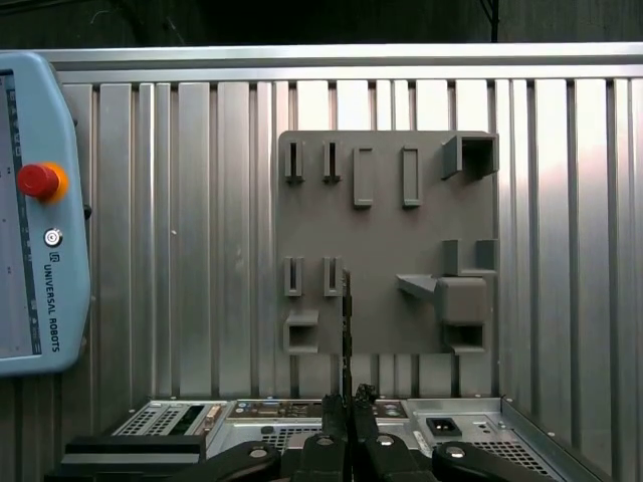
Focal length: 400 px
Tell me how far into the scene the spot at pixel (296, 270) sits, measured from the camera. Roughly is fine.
Approximately 36 cm
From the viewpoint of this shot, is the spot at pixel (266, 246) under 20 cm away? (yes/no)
No
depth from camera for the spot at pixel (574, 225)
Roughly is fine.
Approximately 39 cm
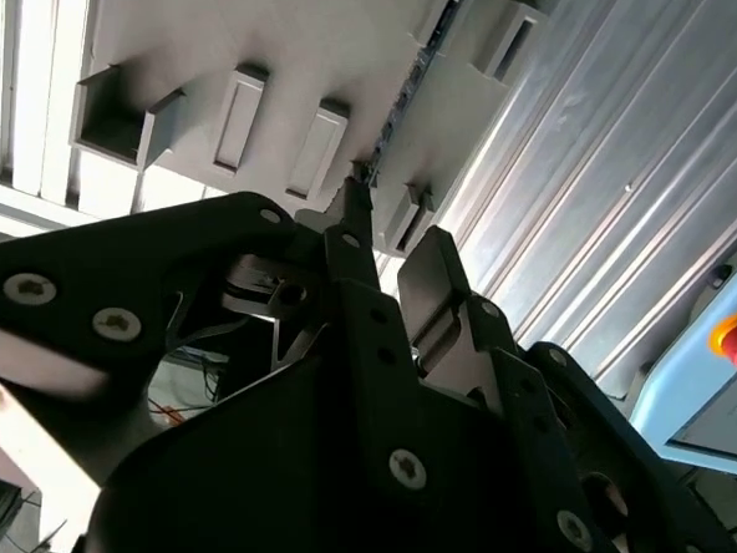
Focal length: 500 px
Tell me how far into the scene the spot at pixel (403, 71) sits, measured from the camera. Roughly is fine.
Approximately 26 cm
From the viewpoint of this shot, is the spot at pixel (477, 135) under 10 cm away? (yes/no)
No
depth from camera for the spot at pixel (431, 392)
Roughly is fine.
Approximately 9 cm
